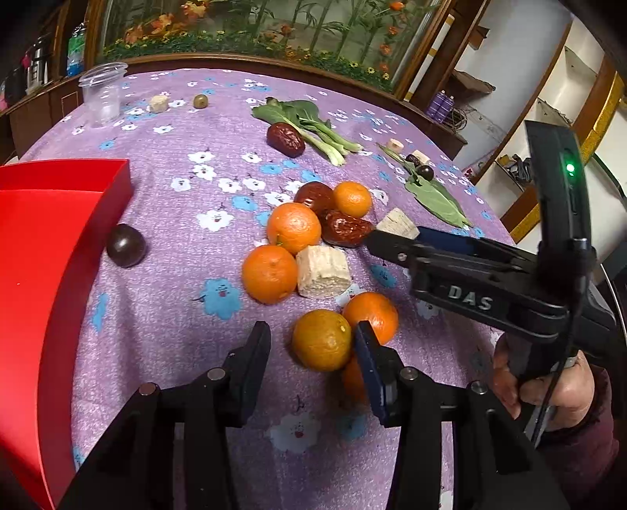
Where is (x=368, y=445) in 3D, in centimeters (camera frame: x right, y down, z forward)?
(3.2, 10.3, 10.6)

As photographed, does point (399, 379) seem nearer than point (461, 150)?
Yes

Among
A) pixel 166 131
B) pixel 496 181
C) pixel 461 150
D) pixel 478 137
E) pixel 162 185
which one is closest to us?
pixel 162 185

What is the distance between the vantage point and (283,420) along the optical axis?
0.342 ft

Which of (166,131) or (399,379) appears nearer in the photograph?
(399,379)

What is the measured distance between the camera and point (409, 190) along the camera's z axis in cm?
30.5

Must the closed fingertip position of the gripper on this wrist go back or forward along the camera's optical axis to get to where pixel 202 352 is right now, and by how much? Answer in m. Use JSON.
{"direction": "back", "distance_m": 0.018}

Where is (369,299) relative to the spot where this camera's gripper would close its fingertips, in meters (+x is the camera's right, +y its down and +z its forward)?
(0.033, -0.014, 0.007)

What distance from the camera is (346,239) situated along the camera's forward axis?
17.9 centimetres

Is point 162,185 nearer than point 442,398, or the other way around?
point 442,398

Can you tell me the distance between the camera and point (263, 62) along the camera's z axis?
85.1cm

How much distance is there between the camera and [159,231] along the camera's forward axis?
0.146 meters

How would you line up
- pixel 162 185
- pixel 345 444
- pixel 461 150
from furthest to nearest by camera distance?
pixel 461 150 > pixel 162 185 > pixel 345 444

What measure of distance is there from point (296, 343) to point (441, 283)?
77mm

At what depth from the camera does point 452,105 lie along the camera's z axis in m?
1.074

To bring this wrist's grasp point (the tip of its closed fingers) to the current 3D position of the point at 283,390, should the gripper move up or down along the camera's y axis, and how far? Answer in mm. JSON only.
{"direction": "down", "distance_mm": 32}

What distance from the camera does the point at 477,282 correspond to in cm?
8.9

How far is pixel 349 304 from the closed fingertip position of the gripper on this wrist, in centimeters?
2.7

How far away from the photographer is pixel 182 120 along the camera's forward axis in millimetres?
244

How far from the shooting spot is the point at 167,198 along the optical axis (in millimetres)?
165

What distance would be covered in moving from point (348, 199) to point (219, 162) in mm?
130

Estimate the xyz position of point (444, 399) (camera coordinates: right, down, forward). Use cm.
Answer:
(4.5, 4.6, 6.4)

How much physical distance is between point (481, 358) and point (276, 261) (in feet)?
0.657

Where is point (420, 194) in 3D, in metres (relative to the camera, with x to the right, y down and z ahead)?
(0.150, -0.097, 0.303)

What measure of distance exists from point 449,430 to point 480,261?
12.3 centimetres

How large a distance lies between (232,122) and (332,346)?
0.303 metres

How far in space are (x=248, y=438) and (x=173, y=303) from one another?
8.5 cm
